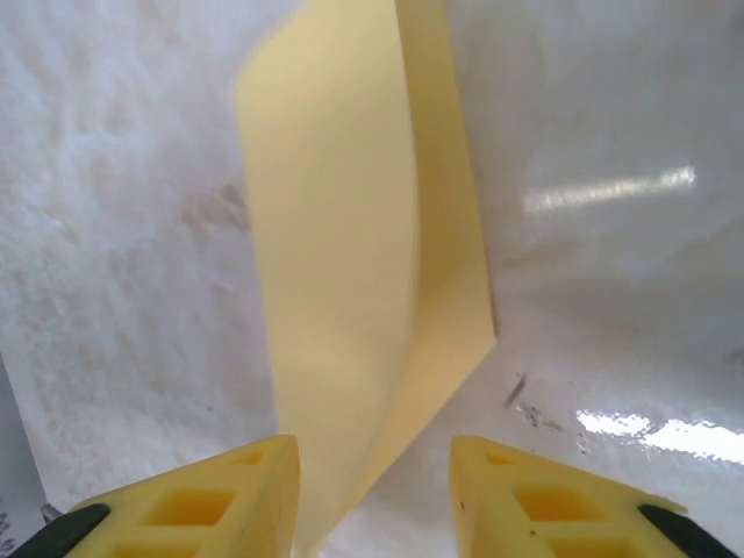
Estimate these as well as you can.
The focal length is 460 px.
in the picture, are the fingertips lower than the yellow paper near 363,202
Yes
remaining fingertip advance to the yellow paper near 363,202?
0.069 meters
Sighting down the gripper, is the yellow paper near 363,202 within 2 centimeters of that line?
No
